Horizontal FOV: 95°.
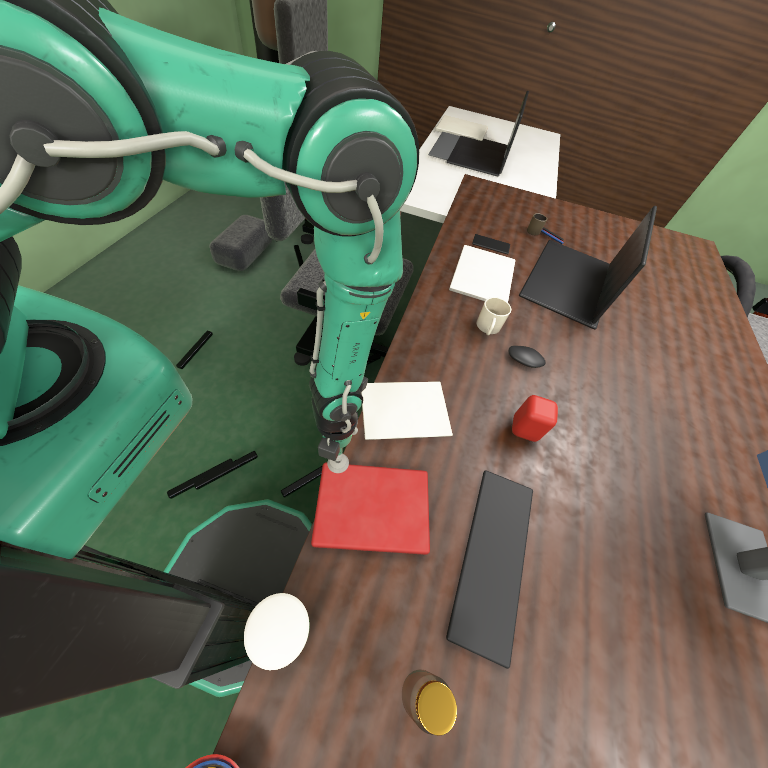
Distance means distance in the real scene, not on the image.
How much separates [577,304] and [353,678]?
1338mm

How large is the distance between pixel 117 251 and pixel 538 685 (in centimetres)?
305.6

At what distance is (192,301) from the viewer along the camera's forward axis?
2.17 metres

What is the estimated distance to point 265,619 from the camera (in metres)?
0.60

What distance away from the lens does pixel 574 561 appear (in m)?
0.80

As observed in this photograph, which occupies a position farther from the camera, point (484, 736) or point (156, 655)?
point (484, 736)

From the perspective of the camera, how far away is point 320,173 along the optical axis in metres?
0.22

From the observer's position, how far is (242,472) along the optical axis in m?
1.60

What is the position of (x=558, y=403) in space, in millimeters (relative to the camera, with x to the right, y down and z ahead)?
(529, 59, 1059)

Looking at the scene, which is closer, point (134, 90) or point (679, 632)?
point (134, 90)

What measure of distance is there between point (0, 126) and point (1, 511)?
0.780ft

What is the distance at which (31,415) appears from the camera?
10.60 inches

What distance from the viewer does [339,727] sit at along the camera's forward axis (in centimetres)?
60.3

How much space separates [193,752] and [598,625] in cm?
127.7

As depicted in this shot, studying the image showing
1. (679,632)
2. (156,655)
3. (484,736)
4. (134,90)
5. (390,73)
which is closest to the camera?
(134,90)

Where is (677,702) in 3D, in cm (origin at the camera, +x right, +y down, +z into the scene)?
(56.8, 61.7, 67.6)

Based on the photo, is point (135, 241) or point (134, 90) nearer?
point (134, 90)

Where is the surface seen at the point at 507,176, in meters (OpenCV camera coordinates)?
(0.685, -1.151, 1.935)

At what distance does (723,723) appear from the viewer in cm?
66.5

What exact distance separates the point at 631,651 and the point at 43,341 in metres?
1.08

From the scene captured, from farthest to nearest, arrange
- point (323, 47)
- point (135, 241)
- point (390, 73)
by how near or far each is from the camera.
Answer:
1. point (390, 73)
2. point (135, 241)
3. point (323, 47)

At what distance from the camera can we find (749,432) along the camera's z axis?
3.535ft

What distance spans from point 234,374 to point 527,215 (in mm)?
1704
